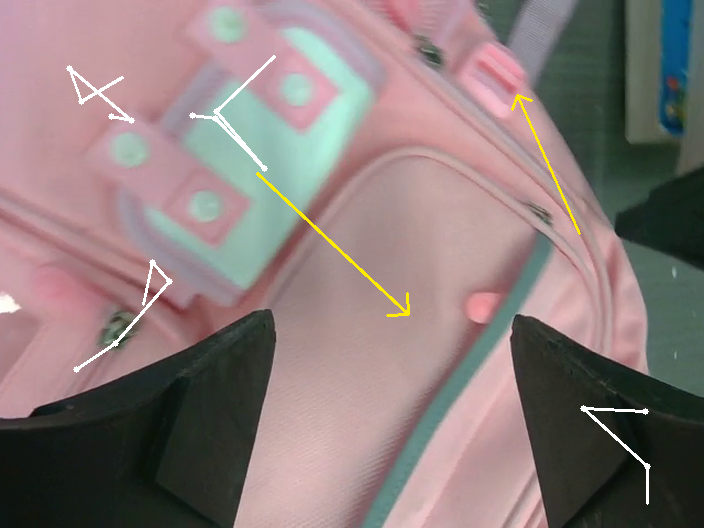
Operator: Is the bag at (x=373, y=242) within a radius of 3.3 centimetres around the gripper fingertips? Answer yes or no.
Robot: No.
